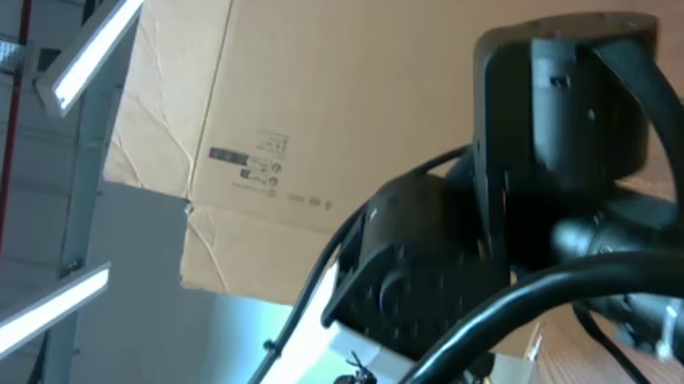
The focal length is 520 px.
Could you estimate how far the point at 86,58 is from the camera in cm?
302.9

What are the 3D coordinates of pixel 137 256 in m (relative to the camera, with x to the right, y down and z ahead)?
(-1.387, 0.446, 3.693)

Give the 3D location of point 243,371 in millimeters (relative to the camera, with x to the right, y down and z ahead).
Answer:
(-685, 1277, 3711)

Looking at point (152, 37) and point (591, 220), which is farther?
point (152, 37)

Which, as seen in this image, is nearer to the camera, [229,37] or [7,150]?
[229,37]

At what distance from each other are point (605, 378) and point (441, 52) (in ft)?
1.905

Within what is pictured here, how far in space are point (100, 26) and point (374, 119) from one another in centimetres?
270.6

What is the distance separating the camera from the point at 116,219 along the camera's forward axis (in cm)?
368.4

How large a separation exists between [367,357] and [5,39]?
120.07 inches

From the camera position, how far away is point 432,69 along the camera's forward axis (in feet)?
2.974

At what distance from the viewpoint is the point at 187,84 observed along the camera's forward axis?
93.3 cm

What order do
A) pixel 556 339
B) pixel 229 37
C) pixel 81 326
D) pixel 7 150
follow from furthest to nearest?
pixel 81 326 → pixel 7 150 → pixel 229 37 → pixel 556 339

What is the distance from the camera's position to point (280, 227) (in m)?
0.945

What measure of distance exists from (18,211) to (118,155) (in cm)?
303.4

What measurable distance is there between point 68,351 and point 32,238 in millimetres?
799

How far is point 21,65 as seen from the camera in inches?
113.65

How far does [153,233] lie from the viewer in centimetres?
367.8

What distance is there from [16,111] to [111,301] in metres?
1.360

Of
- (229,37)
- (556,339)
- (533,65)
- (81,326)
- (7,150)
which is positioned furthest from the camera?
(81,326)

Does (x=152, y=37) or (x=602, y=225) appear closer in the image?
(x=602, y=225)

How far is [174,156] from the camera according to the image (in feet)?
3.095

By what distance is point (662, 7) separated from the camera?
77.4 centimetres

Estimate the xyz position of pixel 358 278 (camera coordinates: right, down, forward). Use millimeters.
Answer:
(7, 38, 225)
